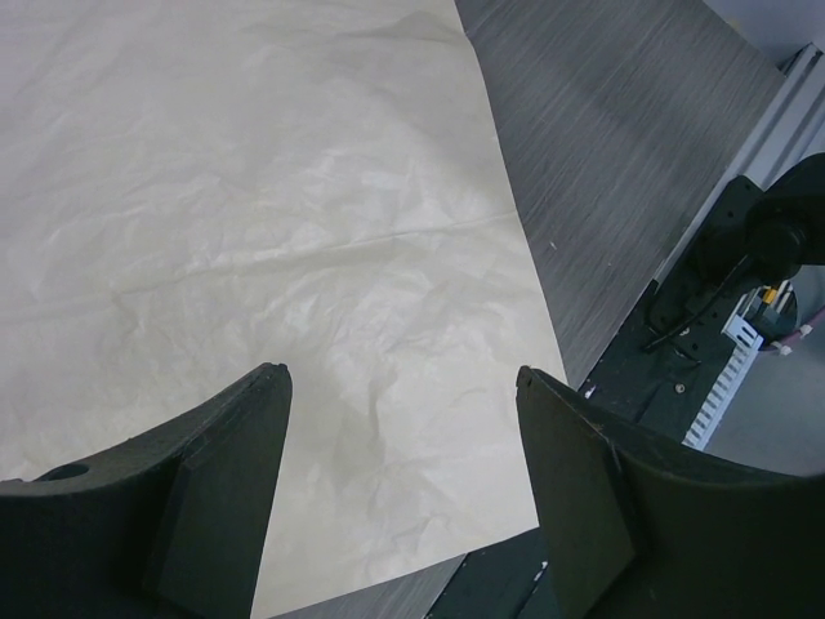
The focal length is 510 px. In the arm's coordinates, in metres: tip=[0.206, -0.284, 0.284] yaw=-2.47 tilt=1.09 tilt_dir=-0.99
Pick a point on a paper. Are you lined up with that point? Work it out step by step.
Paper: pixel (245, 186)
Going straight down, the gripper lands at: (345, 402)
Gap right in the image ≈ -0.088 m
Gap up in the image ≈ 0.176 m
Image right, in the arm's axes = (cos(yaw), sin(yaw)) = (cos(-2.47), sin(-2.47)) = (-0.783, -0.622)
Image up, in the arm's axes = (-sin(yaw), cos(yaw)) = (0.622, -0.783)
Move = gap right × image right + gap up × image up = -0.088 × (-0.783, -0.622) + 0.176 × (0.622, -0.783) = (0.178, -0.083) m
New position = tip + move = (0.206, -0.284) + (0.178, -0.083) = (0.384, -0.367) m
Length of the move = √(0.178² + (-0.083)²) = 0.196 m
Lined up (within 0.02 m)? 0.196 ≥ 0.02, so no
